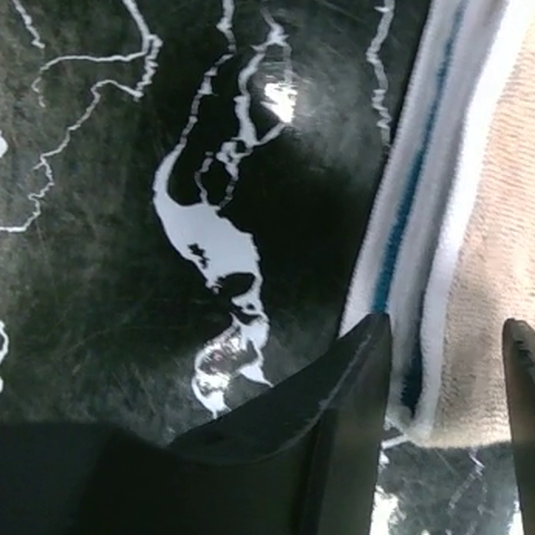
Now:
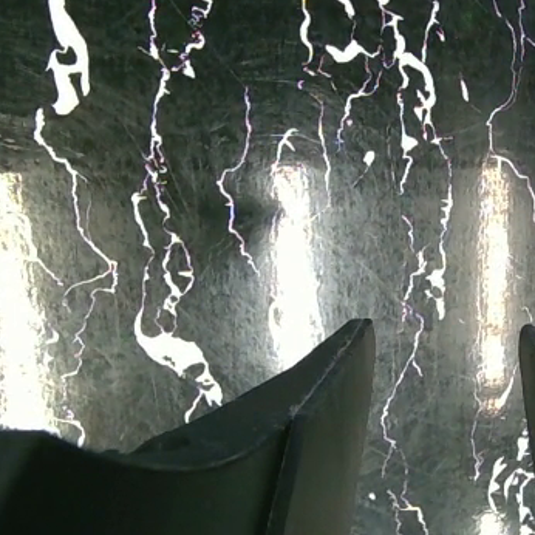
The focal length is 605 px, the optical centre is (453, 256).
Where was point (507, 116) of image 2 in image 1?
out of view
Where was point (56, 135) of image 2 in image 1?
out of view
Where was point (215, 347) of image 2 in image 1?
[284, 256]
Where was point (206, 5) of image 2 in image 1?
out of view
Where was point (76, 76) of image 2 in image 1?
out of view
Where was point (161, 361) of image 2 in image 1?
[186, 251]
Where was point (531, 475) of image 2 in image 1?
moved
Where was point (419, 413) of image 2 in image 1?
hidden
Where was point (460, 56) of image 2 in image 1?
out of view
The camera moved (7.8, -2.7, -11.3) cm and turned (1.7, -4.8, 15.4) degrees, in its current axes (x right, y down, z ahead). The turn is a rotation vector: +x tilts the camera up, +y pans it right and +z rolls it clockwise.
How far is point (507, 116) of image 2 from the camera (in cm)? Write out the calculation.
In image 1: out of view, so can't triangulate
Depth ≈ 31.2 cm
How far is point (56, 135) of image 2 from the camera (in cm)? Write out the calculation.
In image 1: out of view, so can't triangulate
Depth ≈ 22.6 cm
